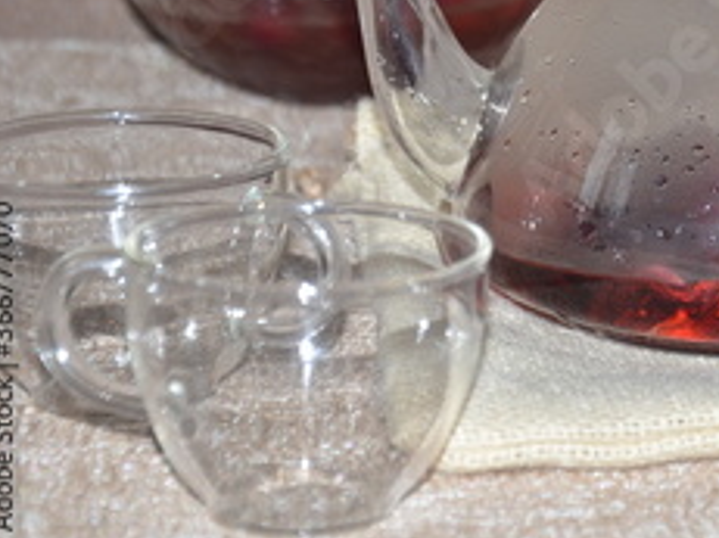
I need the width of the glass cup at (x=291, y=352).
95 millimeters
Work out whether the glass bowl at (x=306, y=4) or the glass cup at (x=291, y=352) is the more distant one.
the glass bowl
